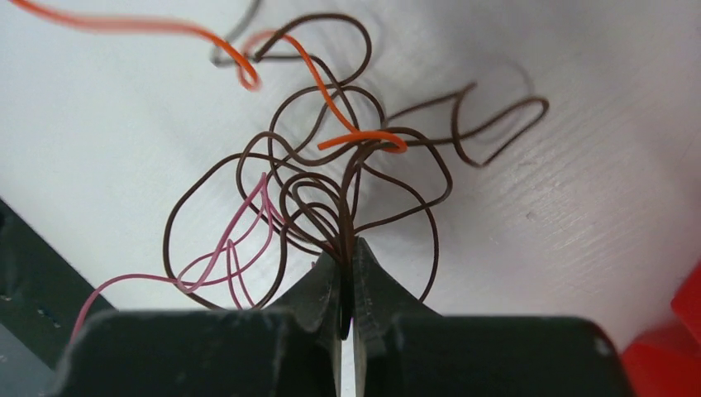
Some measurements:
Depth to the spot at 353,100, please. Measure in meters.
Depth: 0.143 meters.
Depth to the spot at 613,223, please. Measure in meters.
Depth: 0.132 meters.
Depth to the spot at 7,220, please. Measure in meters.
Depth: 0.240 meters.
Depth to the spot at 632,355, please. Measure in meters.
Depth: 0.141 meters.
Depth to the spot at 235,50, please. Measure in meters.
Depth: 0.146 meters.
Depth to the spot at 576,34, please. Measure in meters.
Depth: 0.114 meters.
